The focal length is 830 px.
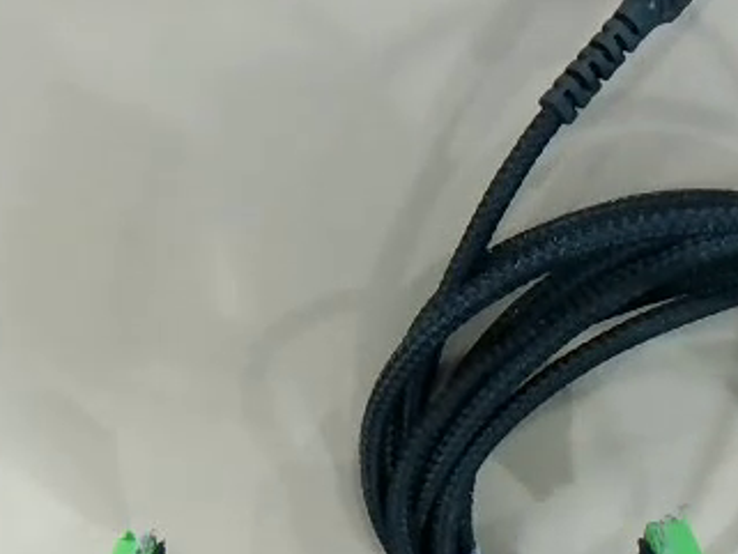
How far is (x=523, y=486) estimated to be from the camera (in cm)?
15.8

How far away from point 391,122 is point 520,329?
0.137 ft

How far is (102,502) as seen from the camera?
0.16 metres

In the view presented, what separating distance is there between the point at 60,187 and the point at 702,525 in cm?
14.5

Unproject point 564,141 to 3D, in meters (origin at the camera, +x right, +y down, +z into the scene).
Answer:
(0.035, -0.024, 0.144)

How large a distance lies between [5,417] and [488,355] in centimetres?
9.3

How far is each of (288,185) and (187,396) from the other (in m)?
0.04

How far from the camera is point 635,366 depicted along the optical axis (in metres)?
0.15

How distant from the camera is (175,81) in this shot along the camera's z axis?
0.14m

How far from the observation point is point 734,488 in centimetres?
16.1

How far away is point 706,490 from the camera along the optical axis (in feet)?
0.53

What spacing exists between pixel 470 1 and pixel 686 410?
0.292 feet

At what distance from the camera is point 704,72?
0.466ft

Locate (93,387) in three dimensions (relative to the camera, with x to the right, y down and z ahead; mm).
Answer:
(-52, 20, 150)

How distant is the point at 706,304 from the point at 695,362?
0.02 m

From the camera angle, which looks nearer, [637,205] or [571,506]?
[637,205]

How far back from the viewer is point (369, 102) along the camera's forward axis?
142 mm

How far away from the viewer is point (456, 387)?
0.446ft

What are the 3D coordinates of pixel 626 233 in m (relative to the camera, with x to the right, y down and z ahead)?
(0.041, -0.007, 0.130)

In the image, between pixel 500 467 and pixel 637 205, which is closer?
pixel 637 205
